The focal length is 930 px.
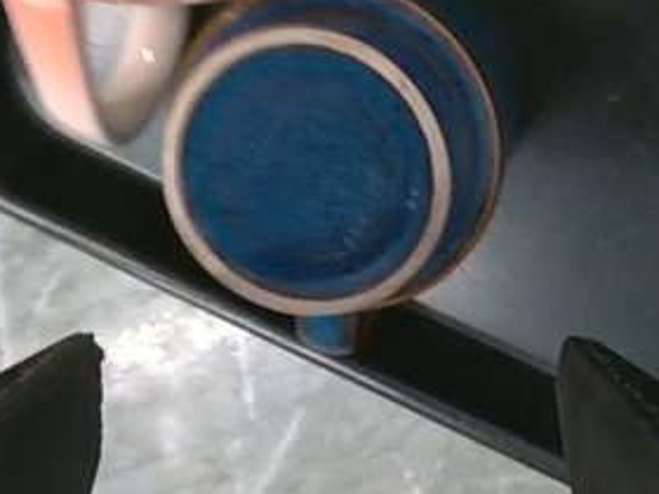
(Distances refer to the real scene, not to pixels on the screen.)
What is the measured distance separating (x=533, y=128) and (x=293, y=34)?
94 millimetres

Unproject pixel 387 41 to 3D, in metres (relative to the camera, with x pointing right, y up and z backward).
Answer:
(0.009, 0.033, -0.148)

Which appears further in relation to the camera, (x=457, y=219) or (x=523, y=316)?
(x=523, y=316)

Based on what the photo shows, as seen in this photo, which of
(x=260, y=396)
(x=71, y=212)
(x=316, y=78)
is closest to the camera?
(x=316, y=78)

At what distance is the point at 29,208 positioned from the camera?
236 mm

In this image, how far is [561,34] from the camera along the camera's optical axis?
8.48 inches

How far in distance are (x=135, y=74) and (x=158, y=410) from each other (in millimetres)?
102

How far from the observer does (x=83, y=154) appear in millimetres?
253

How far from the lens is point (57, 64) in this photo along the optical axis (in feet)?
0.581

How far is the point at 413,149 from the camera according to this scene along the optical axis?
0.490ft

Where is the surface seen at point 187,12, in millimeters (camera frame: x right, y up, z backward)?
(-35, 58, -231)

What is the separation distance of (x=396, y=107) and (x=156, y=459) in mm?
173

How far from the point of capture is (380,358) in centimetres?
23.2

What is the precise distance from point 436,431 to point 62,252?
0.118m

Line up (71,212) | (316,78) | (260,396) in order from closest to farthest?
(316,78)
(71,212)
(260,396)

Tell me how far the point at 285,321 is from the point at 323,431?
2.05 inches

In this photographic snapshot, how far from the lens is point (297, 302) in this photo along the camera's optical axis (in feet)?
0.531

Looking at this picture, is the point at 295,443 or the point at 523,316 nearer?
the point at 523,316

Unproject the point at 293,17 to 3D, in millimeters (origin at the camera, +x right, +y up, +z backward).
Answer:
(-6, 37, -151)

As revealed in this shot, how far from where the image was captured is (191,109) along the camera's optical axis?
0.156 metres

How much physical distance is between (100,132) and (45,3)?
4.3 centimetres

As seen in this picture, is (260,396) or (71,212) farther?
(260,396)

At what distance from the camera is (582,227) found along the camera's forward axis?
228 mm
